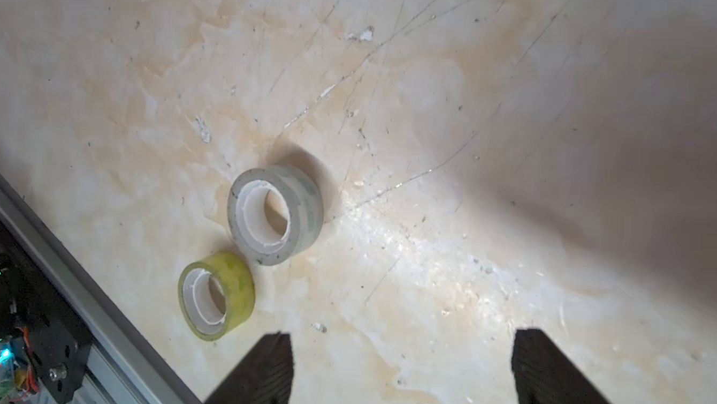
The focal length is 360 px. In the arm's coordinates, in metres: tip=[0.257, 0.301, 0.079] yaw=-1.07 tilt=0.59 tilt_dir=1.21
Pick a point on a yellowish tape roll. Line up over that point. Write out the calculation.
Yellowish tape roll: pixel (207, 293)
Going straight down, the gripper lands at: (459, 275)
Error right in the image ≈ -0.153 m
Error up in the image ≈ -0.030 m
Image right, in the arm's axes = (cos(yaw), sin(yaw)) = (cos(-1.07), sin(-1.07)) = (0.480, -0.877)
Image up, in the arm's axes = (-sin(yaw), cos(yaw)) = (0.877, 0.480)
Move = error right * image right + error up * image up = -0.153 * (0.480, -0.877) + (-0.030) * (0.877, 0.480) = (-0.100, 0.120) m
Goal = tip + move = (0.257, 0.301) + (-0.100, 0.120) = (0.157, 0.421) m
Distance to move = sqrt((-0.100)^2 + 0.120^2) = 0.156 m
Lined up already (within 0.02 m)? 0.156 >= 0.02, so no
